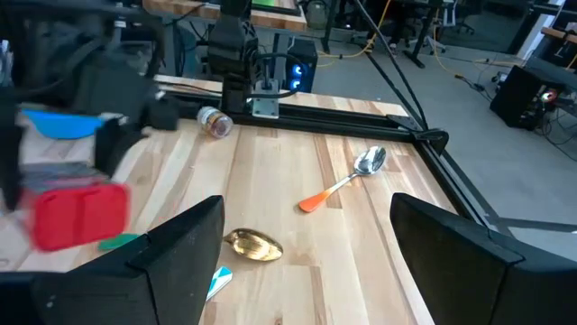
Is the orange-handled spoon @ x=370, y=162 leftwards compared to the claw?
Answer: No.
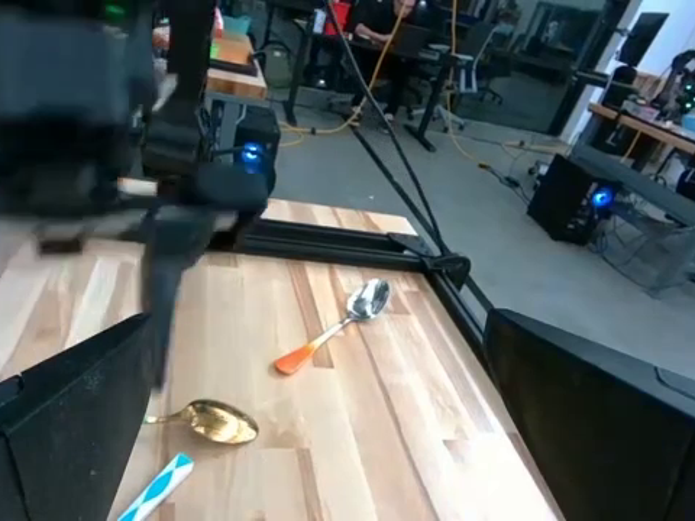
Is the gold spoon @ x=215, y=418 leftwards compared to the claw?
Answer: Yes.
